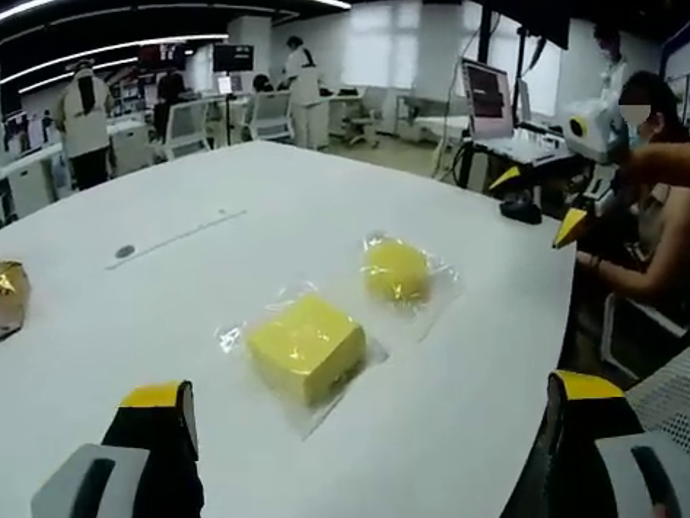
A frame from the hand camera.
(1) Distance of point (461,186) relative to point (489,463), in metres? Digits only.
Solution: 0.932
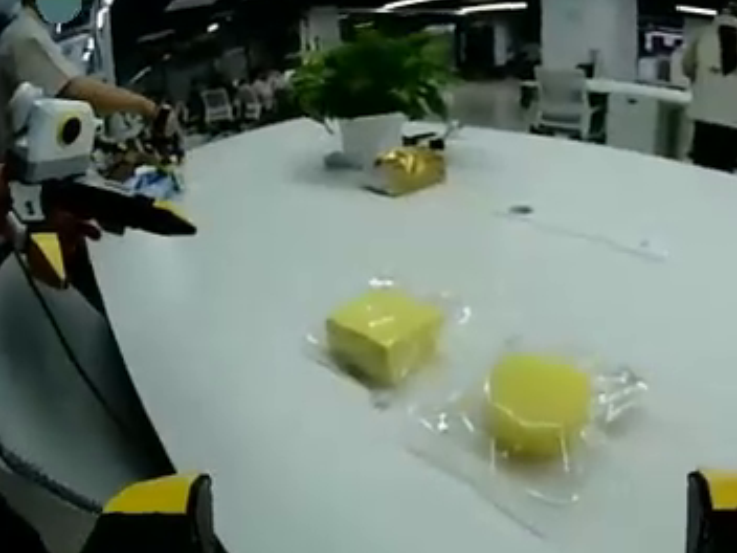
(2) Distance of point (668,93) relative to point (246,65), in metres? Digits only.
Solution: 5.090
